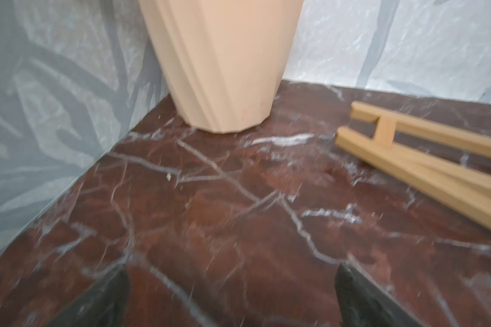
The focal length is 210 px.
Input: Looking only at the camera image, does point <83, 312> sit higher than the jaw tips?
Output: No.
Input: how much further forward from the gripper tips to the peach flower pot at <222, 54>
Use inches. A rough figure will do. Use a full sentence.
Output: To be level with the peach flower pot at <222, 54>, the gripper must still advance 6 in.
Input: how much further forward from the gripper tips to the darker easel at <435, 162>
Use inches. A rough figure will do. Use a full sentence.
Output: To be level with the darker easel at <435, 162>, the gripper must still advance 5 in.
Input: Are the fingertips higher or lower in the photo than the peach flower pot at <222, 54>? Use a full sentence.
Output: In the photo, the fingertips appear lower than the peach flower pot at <222, 54>.
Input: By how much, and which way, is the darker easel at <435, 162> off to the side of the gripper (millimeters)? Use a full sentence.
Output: The TCP must translate sideways to align with the darker easel at <435, 162>, by 227 mm right.
